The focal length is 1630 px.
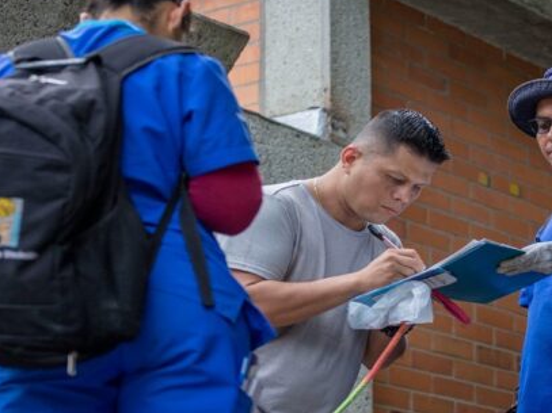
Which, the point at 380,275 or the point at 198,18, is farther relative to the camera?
the point at 198,18

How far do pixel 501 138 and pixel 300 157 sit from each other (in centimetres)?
161

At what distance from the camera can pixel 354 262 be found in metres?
4.92

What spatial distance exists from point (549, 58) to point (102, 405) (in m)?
5.41

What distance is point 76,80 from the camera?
3488mm

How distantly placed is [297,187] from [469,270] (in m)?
0.62

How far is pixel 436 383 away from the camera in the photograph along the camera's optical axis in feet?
23.8

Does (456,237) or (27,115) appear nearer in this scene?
(27,115)

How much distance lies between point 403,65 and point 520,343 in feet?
4.84

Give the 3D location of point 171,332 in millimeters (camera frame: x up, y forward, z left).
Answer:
(-263, 3412, 217)

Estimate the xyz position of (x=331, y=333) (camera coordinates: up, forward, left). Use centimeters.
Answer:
(-37, 478, -16)

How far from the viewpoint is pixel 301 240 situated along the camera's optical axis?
4.79 metres

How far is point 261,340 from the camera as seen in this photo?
3752mm

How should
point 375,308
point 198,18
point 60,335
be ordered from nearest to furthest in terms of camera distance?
point 60,335
point 375,308
point 198,18

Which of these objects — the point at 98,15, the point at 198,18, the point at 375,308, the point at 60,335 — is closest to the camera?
the point at 60,335

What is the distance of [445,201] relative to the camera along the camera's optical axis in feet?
24.7

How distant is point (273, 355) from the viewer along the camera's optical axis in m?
4.70

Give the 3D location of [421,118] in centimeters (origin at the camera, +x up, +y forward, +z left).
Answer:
(27, 495, -44)

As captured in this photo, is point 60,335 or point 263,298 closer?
point 60,335

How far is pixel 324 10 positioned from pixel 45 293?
4.03 m

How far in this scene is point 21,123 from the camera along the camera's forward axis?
11.0 feet

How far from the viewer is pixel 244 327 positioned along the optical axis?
3625 millimetres

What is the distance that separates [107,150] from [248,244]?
4.28 ft
